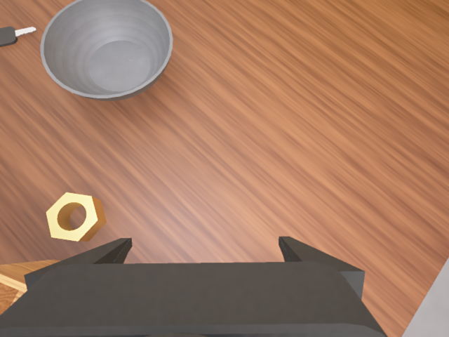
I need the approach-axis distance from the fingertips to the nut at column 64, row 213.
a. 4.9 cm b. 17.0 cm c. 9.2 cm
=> c. 9.2 cm
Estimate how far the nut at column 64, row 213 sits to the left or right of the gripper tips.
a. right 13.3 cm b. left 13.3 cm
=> b. left 13.3 cm
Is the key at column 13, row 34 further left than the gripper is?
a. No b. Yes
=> b. Yes
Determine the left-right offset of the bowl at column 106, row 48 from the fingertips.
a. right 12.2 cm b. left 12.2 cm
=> b. left 12.2 cm
